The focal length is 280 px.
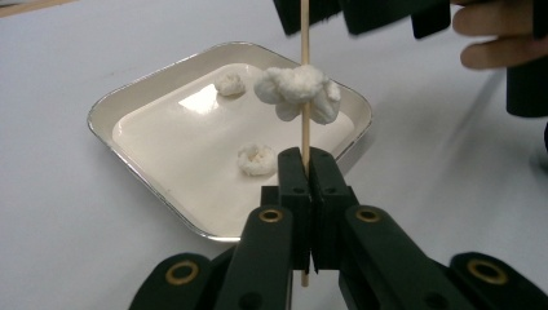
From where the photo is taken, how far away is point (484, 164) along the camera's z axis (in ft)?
0.624

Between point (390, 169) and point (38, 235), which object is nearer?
point (38, 235)

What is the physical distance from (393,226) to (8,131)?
24.6 cm

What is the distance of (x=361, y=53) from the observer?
28.7cm

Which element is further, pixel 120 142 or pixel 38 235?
pixel 120 142

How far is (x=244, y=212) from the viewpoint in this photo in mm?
155

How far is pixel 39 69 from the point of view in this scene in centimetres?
24.1

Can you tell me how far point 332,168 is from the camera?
0.086 metres

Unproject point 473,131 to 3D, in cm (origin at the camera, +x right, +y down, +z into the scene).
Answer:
(15.2, -1.8, 21.3)

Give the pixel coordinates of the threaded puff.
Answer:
[297, 91]

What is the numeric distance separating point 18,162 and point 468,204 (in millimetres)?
277

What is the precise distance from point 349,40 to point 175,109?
20.5 centimetres

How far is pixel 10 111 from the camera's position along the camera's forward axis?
20.3 centimetres

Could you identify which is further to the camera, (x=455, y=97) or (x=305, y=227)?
(x=455, y=97)

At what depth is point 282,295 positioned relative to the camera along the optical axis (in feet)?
0.154

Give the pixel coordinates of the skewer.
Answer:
[306,39]

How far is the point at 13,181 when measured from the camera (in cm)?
16.3

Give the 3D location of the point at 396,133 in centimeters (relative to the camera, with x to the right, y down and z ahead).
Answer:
(9.0, -1.6, 20.8)

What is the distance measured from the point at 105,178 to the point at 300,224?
14.3 centimetres
